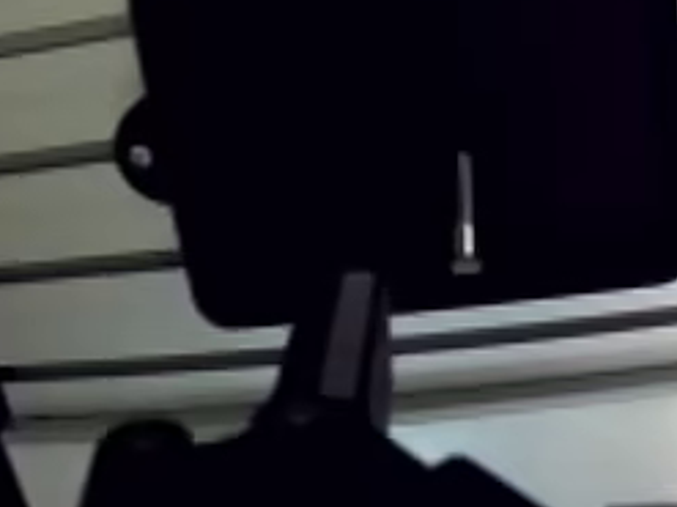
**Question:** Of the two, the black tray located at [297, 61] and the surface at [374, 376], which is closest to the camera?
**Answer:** The surface at [374, 376].

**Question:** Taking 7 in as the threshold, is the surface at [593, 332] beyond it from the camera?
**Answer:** Yes.

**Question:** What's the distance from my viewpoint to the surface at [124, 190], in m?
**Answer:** 0.431 m.

